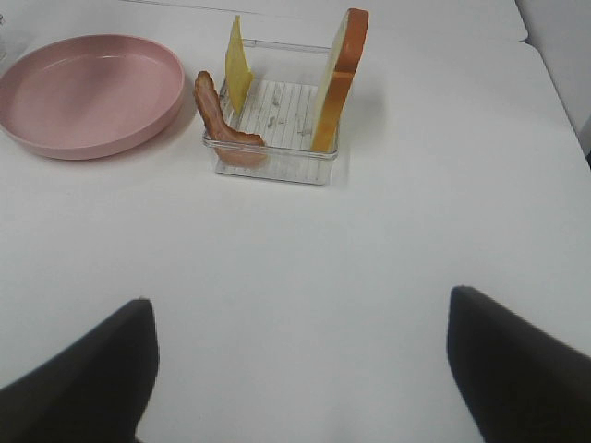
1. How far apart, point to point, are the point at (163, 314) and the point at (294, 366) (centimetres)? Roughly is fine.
11
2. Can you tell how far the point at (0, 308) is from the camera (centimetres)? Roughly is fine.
37
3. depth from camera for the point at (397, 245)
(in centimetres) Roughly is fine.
43
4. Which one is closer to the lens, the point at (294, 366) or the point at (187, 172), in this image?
point at (294, 366)
